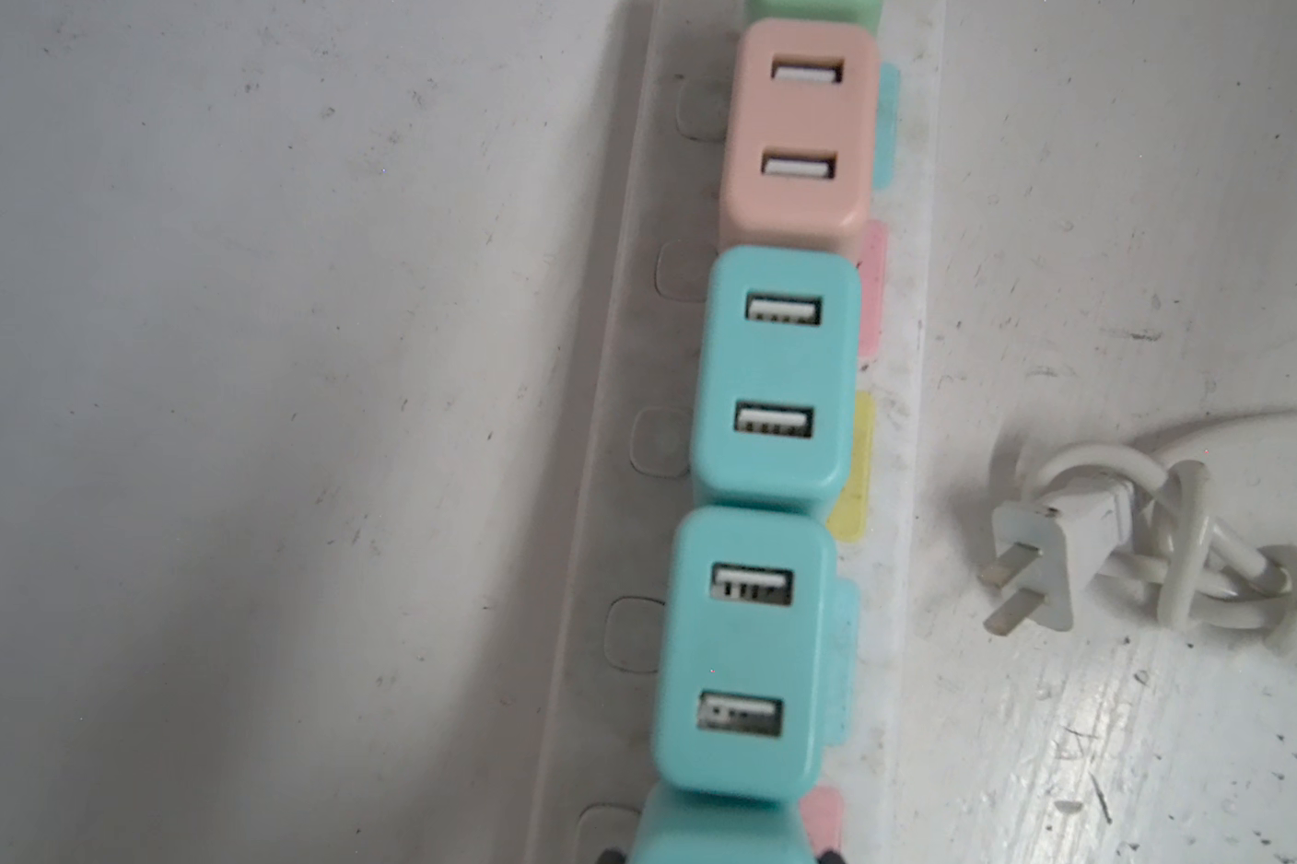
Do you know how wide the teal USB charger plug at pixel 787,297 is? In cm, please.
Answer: ~2.6 centimetres
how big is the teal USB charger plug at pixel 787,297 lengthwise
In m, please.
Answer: ~0.043 metres
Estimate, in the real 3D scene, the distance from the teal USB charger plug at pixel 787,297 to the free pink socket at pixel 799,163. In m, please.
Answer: ~0.028 metres
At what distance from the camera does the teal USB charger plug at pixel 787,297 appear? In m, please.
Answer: ~0.108 metres
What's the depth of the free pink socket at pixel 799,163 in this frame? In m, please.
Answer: ~0.117 metres
